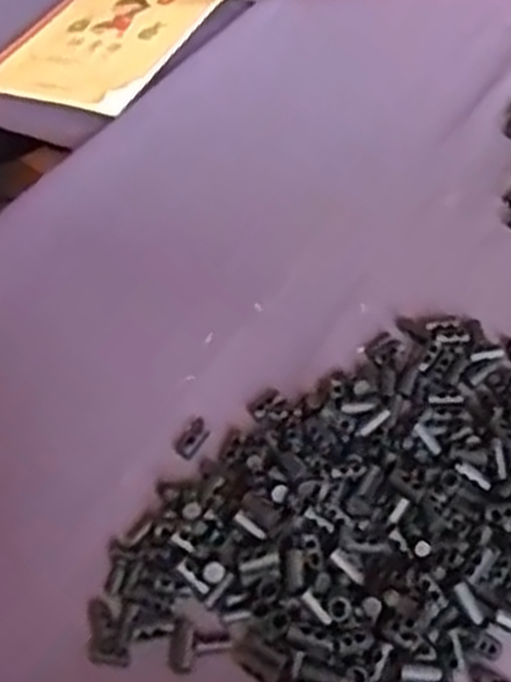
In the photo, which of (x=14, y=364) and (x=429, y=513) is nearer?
(x=429, y=513)

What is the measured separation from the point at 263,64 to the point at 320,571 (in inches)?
17.19

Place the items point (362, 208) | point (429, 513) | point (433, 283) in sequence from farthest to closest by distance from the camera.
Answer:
point (362, 208) > point (433, 283) > point (429, 513)

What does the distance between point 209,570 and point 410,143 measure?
1.111 ft

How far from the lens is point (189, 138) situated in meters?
0.638

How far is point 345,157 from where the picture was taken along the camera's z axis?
61.5 cm

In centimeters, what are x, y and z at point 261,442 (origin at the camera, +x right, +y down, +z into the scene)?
(0.3, 5.0, 46.0)

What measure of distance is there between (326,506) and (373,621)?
5.9 cm

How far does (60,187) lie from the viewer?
61.0cm

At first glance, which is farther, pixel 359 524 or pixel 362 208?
pixel 362 208

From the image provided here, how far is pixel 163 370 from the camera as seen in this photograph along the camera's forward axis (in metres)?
0.513

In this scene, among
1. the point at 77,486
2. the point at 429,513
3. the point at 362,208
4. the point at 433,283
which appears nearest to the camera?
the point at 429,513

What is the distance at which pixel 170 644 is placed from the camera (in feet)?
1.346

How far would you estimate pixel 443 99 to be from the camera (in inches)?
25.34

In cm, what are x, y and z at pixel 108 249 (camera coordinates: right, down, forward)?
(-9.1, -5.7, 56.9)

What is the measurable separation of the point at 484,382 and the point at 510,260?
0.319 ft

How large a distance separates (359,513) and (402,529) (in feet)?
0.071

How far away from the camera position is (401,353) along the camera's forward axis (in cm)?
48.9

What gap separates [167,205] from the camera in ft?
1.930

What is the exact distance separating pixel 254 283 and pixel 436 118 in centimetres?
19.9

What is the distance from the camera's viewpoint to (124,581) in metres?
0.431

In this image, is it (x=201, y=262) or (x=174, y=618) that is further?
(x=201, y=262)

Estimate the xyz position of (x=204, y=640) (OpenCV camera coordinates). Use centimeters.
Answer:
(-2.1, 13.0, 40.9)
